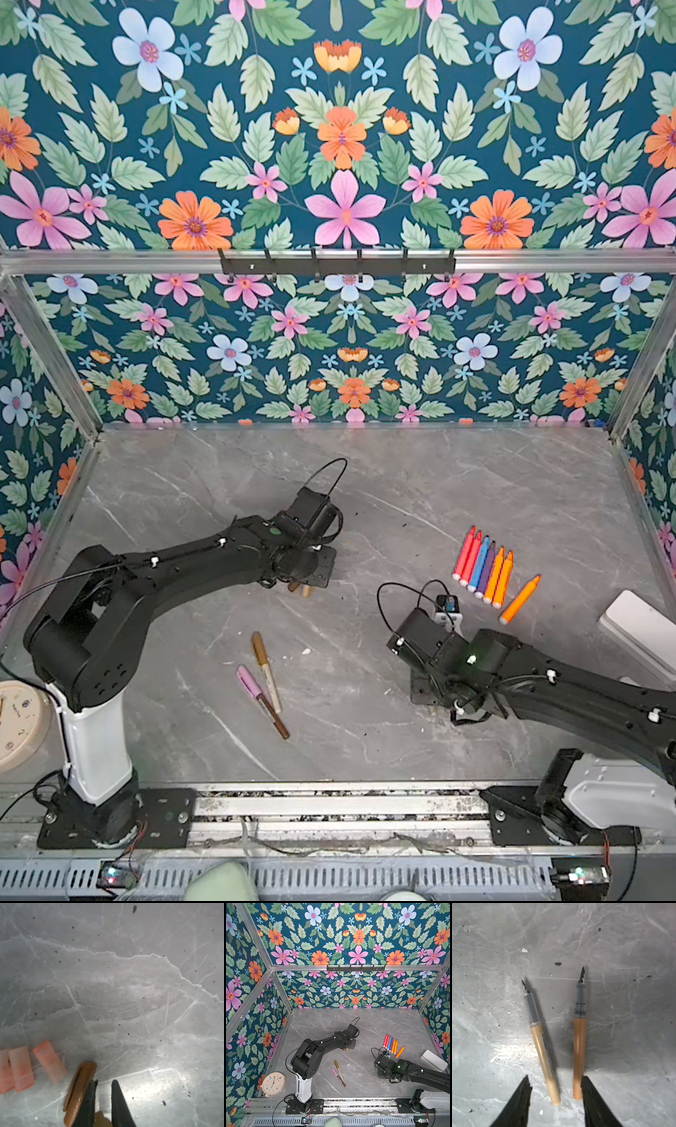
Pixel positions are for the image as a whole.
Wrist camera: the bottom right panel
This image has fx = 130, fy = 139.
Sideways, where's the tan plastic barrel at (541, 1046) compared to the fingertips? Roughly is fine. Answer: left by 1 centimetre
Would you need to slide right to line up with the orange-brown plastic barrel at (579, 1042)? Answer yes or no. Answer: yes
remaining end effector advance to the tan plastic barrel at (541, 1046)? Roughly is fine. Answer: approximately 4 centimetres
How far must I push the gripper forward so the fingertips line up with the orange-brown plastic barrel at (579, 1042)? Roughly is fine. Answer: approximately 3 centimetres
